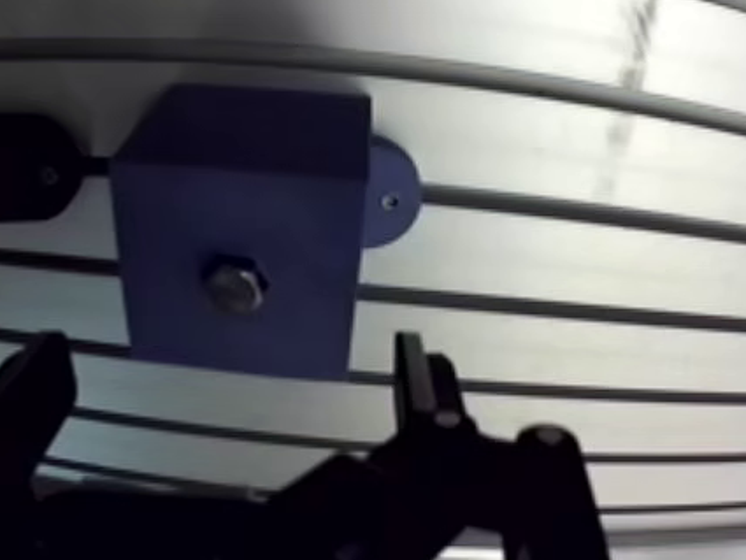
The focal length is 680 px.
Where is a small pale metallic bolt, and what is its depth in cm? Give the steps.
Position in the image: (236, 281)
Opposite edges: (204, 285), (267, 285)
Size in pixels = 267 − 204 = 63 px
Real size ≈ 1.9 cm
Depth = focal length × real size ÷ size in pixels = 680 × 1.9 ÷ 63 = 20.5 cm
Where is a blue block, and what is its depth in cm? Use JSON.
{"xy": [239, 167], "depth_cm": 18.3}
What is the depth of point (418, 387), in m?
0.137
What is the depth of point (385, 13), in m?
0.221
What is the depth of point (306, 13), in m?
0.222
